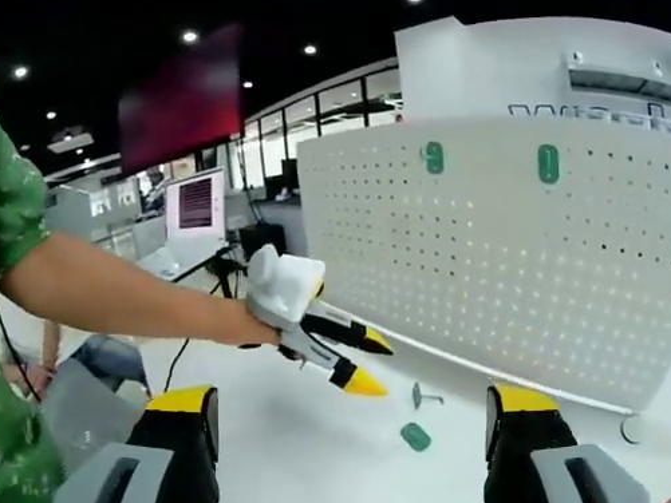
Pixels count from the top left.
Input: The surface at (312, 165) nearer to the lens than the surface at (419, 253)?
Output: no
Input: What's the camera depth reading for the surface at (482, 427)?
Output: 27.6 cm
Input: Which sits in front relative to the camera, the surface at (134, 137) or the surface at (190, 352)?
Output: the surface at (190, 352)
Input: Is the gap between the camera and the surface at (214, 74) smaller than 50 cm?
Output: no
Input: Depth of the surface at (354, 110) from the viewer?
Output: 394.8 cm
Input: How far is the surface at (482, 427) to the surface at (190, 352)?
Output: 54.0 cm
Input: Measure the surface at (419, 253) to the surface at (354, 110), straight line.
Output: 414.7 cm
